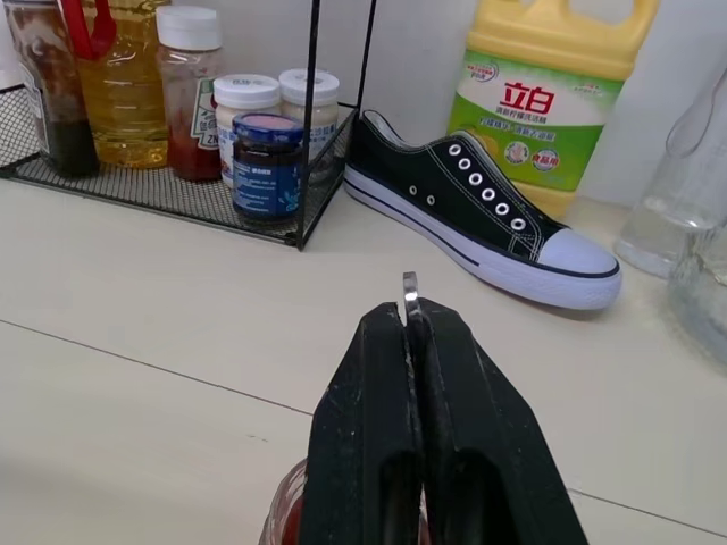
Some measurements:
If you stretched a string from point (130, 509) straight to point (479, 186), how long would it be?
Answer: About 321 millimeters.
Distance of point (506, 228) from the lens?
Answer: About 355 millimeters.
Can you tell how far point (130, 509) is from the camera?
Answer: About 196 millimeters.
